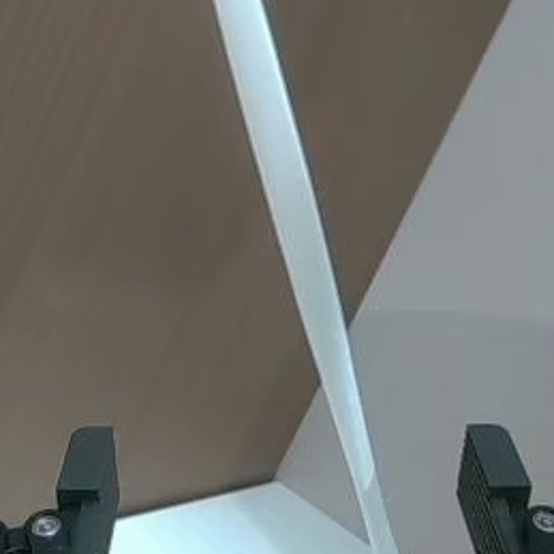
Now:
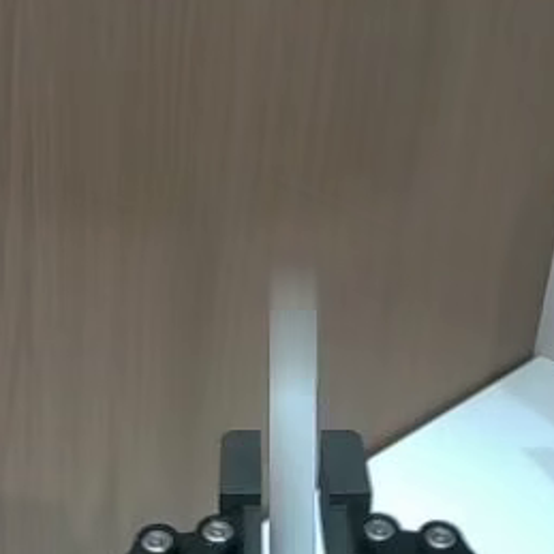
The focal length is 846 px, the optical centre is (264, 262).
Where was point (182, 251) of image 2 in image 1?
out of view
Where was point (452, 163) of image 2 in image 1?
[250, 276]
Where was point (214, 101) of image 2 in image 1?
[62, 141]
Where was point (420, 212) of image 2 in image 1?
[209, 308]
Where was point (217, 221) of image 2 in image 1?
[26, 245]
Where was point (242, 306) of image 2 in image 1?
[22, 331]
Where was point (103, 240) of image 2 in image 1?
out of view
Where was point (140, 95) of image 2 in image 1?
out of view
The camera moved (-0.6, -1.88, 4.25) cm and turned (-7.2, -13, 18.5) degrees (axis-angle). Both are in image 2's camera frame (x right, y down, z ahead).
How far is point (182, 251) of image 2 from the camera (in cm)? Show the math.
Match in image 1: out of view, so can't triangulate
Depth ≈ 36.2 cm
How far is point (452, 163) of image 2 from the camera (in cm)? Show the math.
Match in image 1: (250, 276)
Lens distortion: small
With the camera's turn undone = (250, 276) rotated by (7.2, 13, -18.5) degrees = (430, 142)
Parallax in x = 430 − 452 = -22 px
Pixels from centre = 430 − 264 = 166 px
Depth = (focal length × move right − pixels from centre × move ahead) ÷ parallax = (846 × (-0.6) − 166 × 4.25) ÷ (-22) = (-507.6 − 705.5) ÷ (-22) = -1213.1 ÷ (-22) = 55.1 cm
